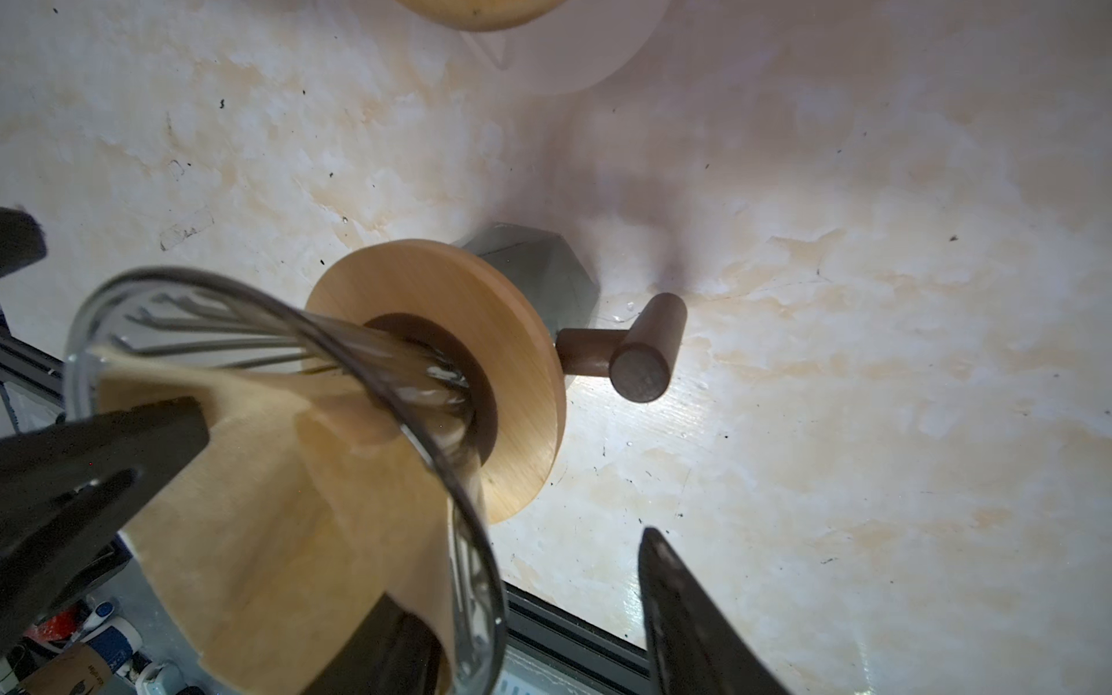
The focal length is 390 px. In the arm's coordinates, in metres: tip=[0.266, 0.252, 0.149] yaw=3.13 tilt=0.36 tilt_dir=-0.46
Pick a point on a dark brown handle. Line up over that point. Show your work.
Dark brown handle: pixel (644, 354)
Spot straight below the gripper: (535, 552)
Offset right in the image ≈ 0.020 m
Offset up in the image ≈ 0.034 m
Image right, in the arm's axes = (cos(yaw), sin(yaw)) = (cos(3.13), sin(3.13)) = (-1.000, 0.012)
Image up, in the arm's axes = (-sin(yaw), cos(yaw)) = (-0.012, -1.000)
Move = offset right × image right + offset up × image up = 0.020 × (-1.000, 0.012) + 0.034 × (-0.012, -1.000) = (-0.020, -0.034) m
New position = tip + move = (0.266, 0.252) + (-0.020, -0.034) = (0.246, 0.218) m
Distance to move = √((-0.020)² + (-0.034)²) = 0.039 m
Lined up before the move (within 0.02 m)? 0.039 ≥ 0.02, so no
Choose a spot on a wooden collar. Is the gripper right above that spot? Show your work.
Wooden collar: pixel (518, 336)
Spot straight below the gripper: (535, 552)
Offset right in the image ≈ -0.016 m
Offset up in the image ≈ 0.040 m
Image right, in the arm's axes = (cos(yaw), sin(yaw)) = (cos(3.13), sin(3.13)) = (-1.000, 0.012)
Image up, in the arm's axes = (-sin(yaw), cos(yaw)) = (-0.012, -1.000)
Move = offset right × image right + offset up × image up = -0.016 × (-1.000, 0.012) + 0.040 × (-0.012, -1.000) = (0.016, -0.040) m
New position = tip + move = (0.266, 0.252) + (0.016, -0.040) = (0.282, 0.212) m
Distance to move = √(0.016² + (-0.040)²) = 0.043 m
Lined up (within 0.02 m)? 0.043 ≥ 0.02, so no
